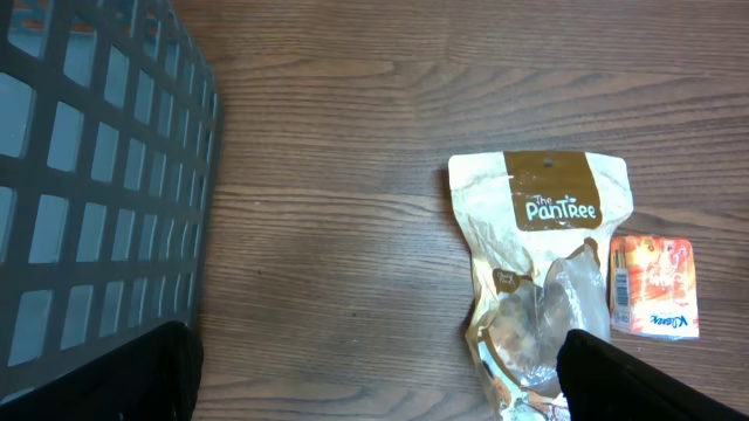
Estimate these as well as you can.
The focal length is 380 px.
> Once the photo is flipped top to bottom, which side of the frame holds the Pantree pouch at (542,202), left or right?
right
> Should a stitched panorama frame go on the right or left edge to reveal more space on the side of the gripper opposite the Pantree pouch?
left
